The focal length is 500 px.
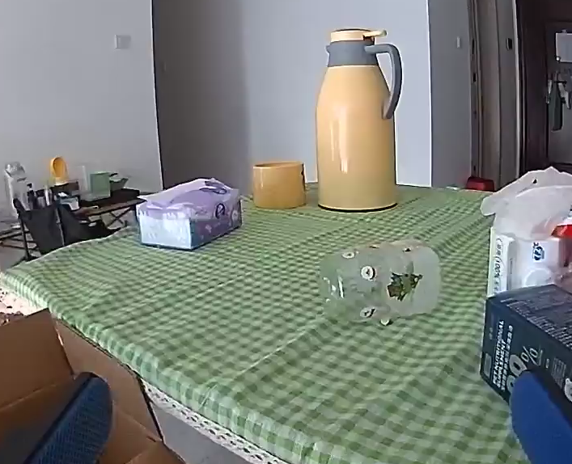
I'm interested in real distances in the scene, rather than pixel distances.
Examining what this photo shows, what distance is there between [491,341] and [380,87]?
1.944 ft

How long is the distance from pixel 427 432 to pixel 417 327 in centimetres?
14.6

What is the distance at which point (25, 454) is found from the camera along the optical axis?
73 millimetres

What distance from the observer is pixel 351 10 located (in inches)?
124.82

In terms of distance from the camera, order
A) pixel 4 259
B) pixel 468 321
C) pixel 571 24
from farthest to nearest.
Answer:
pixel 571 24 > pixel 4 259 > pixel 468 321

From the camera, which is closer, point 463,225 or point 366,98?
point 463,225

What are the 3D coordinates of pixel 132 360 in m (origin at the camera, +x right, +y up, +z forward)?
(-0.128, -0.105, 0.390)

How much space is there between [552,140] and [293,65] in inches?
110.39

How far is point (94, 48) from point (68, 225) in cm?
148.6

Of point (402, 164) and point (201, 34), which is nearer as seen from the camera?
point (402, 164)

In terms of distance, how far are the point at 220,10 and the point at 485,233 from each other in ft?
12.571

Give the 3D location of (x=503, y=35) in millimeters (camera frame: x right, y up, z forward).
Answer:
(2057, 1889, 4170)

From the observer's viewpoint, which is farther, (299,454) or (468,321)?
(468,321)

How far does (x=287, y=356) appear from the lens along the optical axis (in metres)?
0.374

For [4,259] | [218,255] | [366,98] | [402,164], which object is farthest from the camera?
[402,164]

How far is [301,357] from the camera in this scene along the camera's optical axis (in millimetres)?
372

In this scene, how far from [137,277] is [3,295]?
8.64 inches

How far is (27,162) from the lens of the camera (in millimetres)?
2433

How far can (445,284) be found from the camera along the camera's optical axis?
0.493 m

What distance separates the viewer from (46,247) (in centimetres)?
176.4

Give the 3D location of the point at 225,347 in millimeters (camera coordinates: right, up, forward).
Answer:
(-49, -93, 395)

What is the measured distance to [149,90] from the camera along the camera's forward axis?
9.873 feet

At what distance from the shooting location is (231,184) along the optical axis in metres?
4.283
